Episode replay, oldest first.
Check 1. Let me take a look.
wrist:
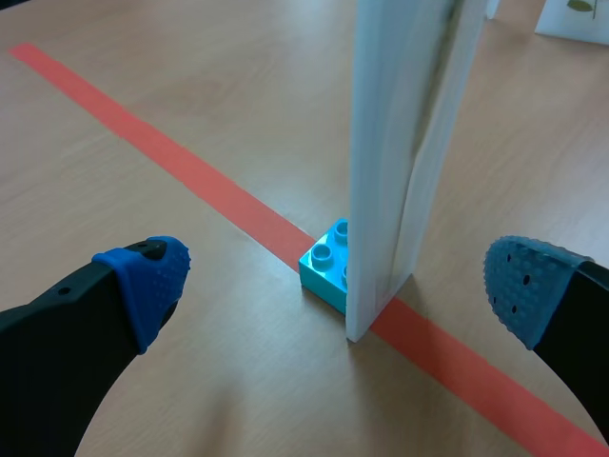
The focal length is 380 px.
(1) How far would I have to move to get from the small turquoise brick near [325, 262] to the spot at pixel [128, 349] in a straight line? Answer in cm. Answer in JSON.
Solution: {"value_cm": 8.4}
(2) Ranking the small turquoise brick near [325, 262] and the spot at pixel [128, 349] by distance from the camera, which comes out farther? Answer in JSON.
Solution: {"value": "small turquoise brick near [325, 262]"}
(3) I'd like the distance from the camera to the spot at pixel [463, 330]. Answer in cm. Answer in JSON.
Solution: {"value_cm": 15.6}
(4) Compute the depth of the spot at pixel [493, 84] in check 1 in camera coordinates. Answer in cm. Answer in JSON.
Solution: {"value_cm": 26.3}
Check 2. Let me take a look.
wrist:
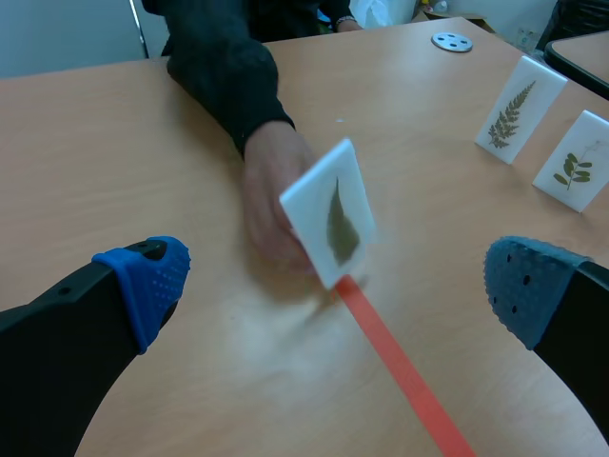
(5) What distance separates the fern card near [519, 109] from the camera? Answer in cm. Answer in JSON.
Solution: {"value_cm": 43.2}
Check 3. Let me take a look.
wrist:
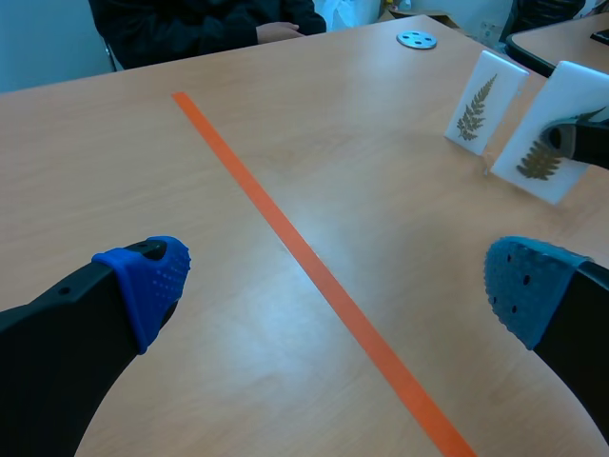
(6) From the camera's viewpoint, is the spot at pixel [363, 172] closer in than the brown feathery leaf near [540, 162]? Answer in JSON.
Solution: {"value": false}
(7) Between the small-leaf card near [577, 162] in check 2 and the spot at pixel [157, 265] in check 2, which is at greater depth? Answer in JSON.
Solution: {"value": "small-leaf card near [577, 162] in check 2"}
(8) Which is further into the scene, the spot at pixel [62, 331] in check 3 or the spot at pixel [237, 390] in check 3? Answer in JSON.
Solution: {"value": "spot at pixel [237, 390] in check 3"}
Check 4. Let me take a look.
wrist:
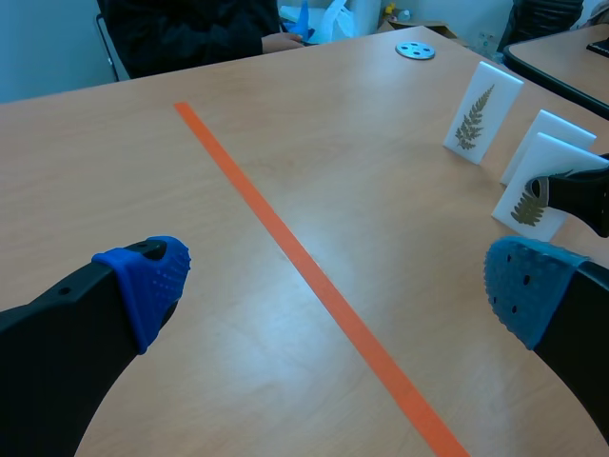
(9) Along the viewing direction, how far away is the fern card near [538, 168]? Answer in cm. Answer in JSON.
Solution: {"value_cm": 36.6}
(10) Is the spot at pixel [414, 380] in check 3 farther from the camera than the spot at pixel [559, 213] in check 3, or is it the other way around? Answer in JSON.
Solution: {"value": "spot at pixel [559, 213] in check 3"}
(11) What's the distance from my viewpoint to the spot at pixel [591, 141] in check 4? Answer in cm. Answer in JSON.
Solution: {"value_cm": 38.5}
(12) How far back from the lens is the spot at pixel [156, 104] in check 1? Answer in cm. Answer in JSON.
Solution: {"value_cm": 26.4}
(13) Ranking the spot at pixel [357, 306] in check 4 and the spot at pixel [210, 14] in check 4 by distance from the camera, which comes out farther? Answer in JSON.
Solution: {"value": "spot at pixel [210, 14] in check 4"}
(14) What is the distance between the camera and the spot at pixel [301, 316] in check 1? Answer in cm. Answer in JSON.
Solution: {"value_cm": 16.3}
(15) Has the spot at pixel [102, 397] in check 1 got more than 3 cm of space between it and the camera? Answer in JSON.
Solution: {"value": true}
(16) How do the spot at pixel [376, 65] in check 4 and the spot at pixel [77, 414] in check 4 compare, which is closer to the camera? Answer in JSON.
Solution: {"value": "spot at pixel [77, 414] in check 4"}
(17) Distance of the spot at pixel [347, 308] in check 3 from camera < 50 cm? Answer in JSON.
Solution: {"value": true}
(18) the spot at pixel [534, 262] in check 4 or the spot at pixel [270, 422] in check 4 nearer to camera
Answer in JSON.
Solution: {"value": "spot at pixel [534, 262] in check 4"}
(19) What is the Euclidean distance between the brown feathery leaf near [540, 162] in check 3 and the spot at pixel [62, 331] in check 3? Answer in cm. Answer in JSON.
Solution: {"value_cm": 37.3}
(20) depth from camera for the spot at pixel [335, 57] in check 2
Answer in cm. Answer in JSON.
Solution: {"value_cm": 60.1}
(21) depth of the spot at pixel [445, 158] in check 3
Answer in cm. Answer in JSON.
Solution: {"value_cm": 47.4}
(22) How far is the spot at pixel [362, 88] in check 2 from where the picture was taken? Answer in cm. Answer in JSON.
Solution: {"value_cm": 55.1}
